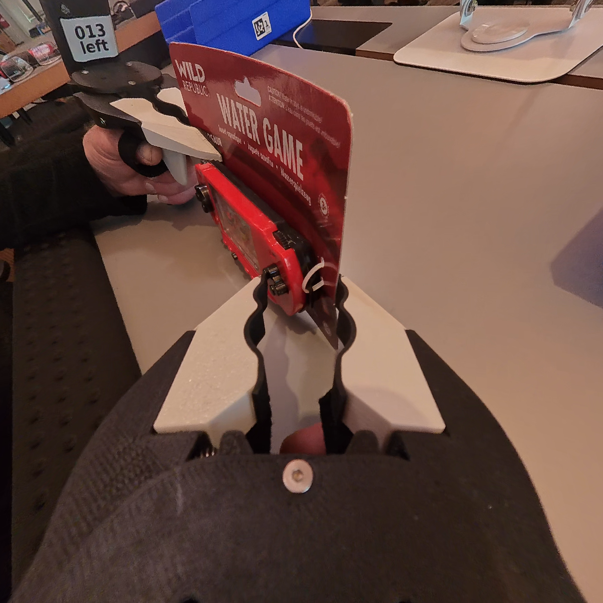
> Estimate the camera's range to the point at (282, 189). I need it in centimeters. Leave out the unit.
13.7
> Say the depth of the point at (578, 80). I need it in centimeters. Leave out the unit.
26.1
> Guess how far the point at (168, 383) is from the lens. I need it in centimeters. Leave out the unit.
7.2
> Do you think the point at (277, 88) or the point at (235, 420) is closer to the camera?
point at (235, 420)
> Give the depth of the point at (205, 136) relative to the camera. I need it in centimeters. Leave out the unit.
20.0
